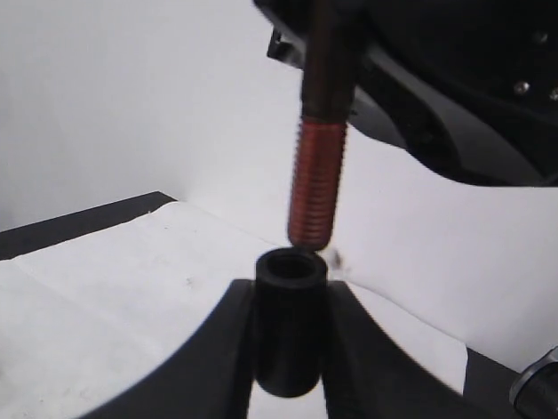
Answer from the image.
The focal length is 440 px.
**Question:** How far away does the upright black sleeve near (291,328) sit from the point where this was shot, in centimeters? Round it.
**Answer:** Roughly 10 cm from the viewpoint.

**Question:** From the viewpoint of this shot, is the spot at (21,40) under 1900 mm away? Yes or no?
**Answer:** yes

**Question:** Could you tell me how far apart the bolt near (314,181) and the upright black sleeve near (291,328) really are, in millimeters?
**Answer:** Around 37 mm.

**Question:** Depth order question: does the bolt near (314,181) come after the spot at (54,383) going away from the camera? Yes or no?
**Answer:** no

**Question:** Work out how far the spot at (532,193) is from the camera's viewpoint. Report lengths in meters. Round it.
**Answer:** 0.61 m, roughly.

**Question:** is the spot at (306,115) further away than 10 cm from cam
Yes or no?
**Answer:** no

